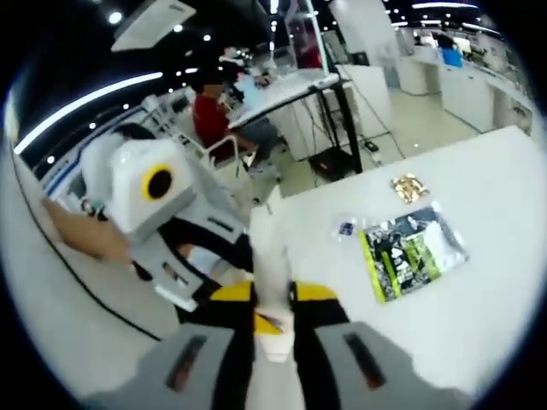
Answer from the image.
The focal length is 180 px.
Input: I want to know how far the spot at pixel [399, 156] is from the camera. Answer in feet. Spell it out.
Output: four feet
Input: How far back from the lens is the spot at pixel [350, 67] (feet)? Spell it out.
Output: four feet
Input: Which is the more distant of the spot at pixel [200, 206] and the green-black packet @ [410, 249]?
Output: the green-black packet @ [410, 249]
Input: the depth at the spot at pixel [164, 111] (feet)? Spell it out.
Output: thirteen feet
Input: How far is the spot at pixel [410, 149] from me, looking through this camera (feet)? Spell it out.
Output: four feet
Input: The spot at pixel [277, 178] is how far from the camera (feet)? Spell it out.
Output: six feet
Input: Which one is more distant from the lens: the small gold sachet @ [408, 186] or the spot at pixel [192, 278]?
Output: the small gold sachet @ [408, 186]
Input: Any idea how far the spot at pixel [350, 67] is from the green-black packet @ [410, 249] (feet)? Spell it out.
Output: six feet
